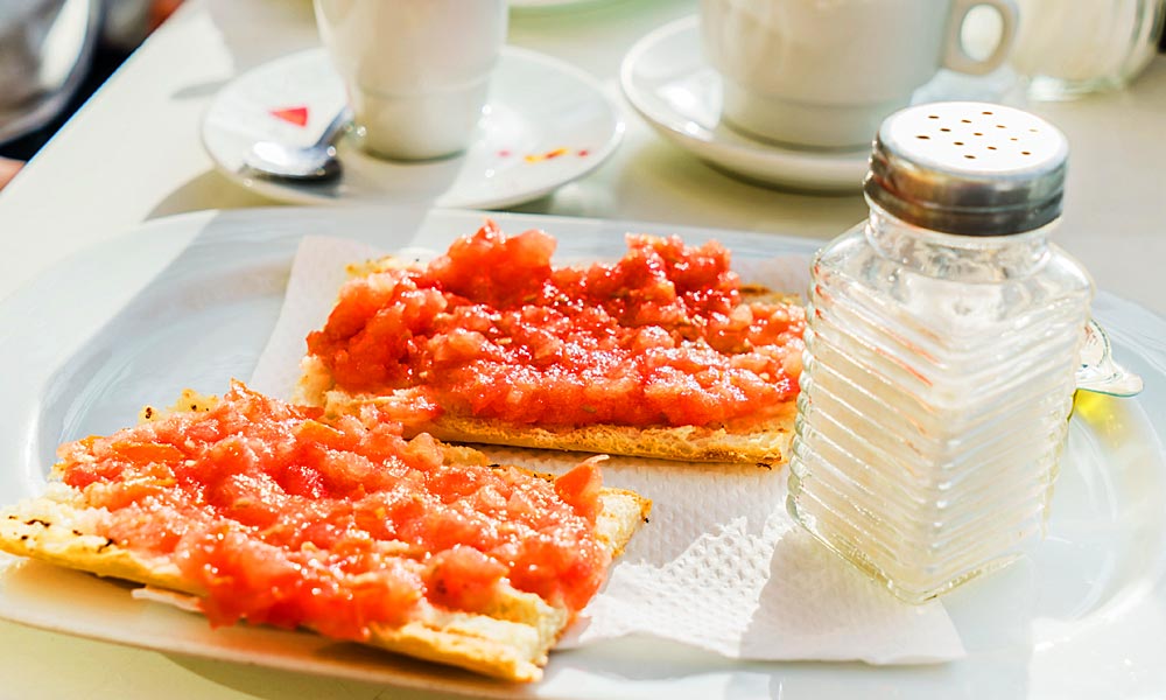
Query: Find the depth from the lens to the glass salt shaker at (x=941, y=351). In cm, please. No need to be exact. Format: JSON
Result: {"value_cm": 35}
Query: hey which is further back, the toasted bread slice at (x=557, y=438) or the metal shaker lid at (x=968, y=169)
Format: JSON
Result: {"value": "toasted bread slice"}
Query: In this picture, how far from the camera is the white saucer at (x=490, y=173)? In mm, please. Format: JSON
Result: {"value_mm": 538}
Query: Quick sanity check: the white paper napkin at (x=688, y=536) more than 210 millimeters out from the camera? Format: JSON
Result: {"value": true}
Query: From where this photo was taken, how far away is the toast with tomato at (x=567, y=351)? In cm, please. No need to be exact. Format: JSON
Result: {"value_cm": 43}
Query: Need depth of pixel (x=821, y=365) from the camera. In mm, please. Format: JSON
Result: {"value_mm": 377}
